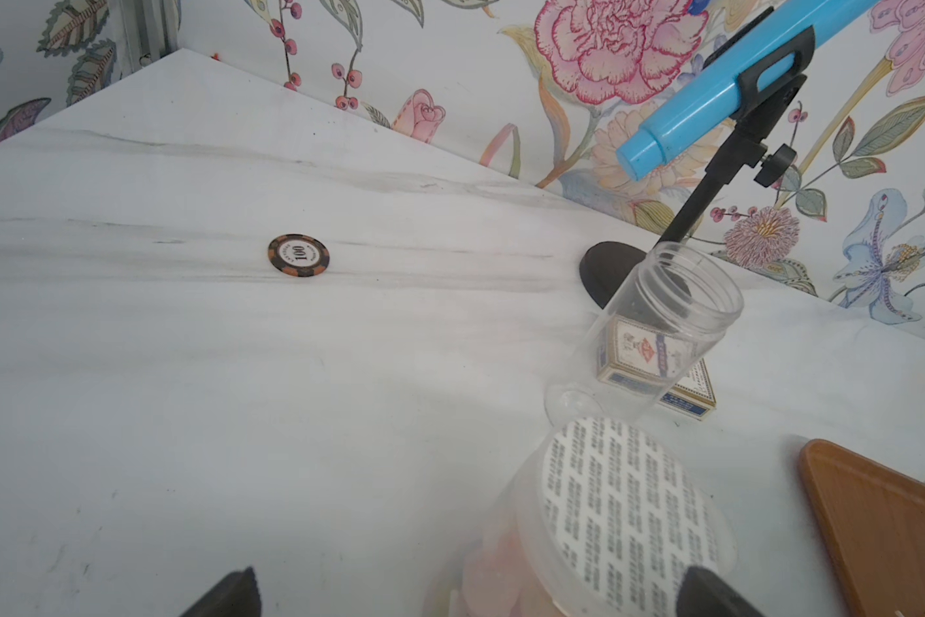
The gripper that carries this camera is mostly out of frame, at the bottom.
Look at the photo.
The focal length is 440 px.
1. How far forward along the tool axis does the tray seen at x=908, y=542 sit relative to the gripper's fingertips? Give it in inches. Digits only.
6.5
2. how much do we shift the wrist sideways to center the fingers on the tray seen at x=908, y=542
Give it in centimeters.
32.1 right
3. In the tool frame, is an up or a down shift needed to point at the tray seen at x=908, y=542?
down
